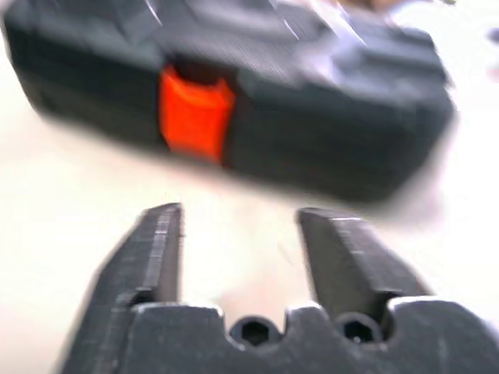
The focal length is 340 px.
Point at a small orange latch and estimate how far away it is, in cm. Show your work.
Position in the image: (196, 110)
Endpoints: (159, 107), (228, 122)
Size in the image = sqrt((228 - 159)^2 + (122 - 107)^2) = 71 px
Actual size ≈ 3.3 cm
Depth = focal length * actual size / size in the image = 340 * 3.3 / 71 = 15.8 cm
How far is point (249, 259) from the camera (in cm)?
13.7
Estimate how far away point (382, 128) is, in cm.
13.5
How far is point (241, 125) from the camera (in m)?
0.150
